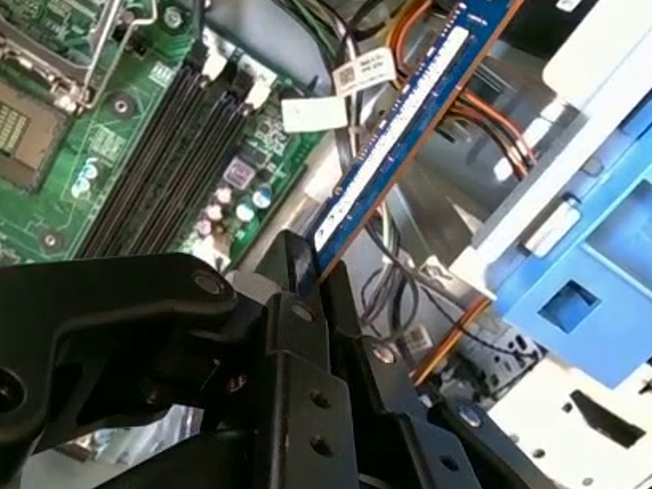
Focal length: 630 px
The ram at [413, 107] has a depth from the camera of 14.3 centimeters.
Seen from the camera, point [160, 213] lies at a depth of 29.0 centimeters.
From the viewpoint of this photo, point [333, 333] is 13.2 centimeters away.
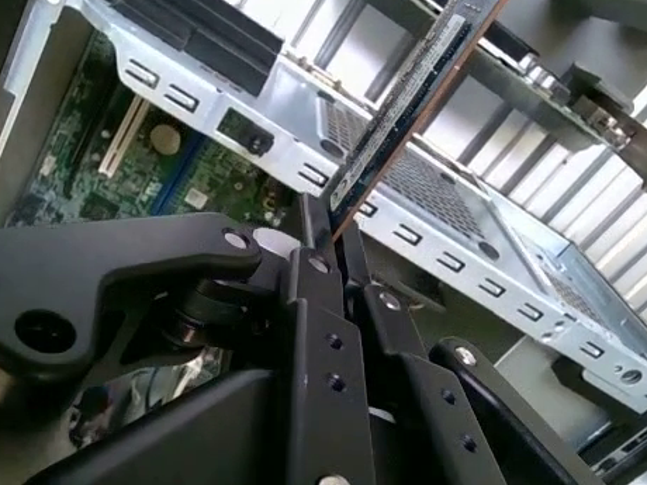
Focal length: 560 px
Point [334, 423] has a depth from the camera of 7.4 centimeters.
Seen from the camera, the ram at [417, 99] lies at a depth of 13.3 centimeters.
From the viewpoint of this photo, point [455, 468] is 7.6 centimeters away.
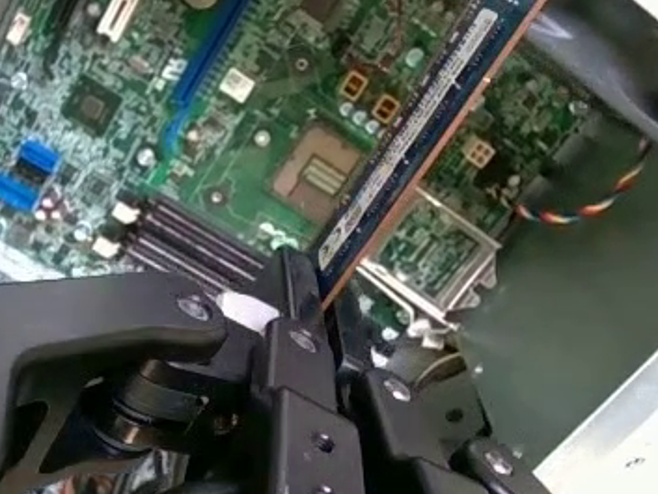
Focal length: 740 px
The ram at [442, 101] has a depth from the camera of 13.7 centimeters.
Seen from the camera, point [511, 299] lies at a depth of 34.3 centimeters.
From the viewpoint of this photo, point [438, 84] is 14.0 centimeters away.
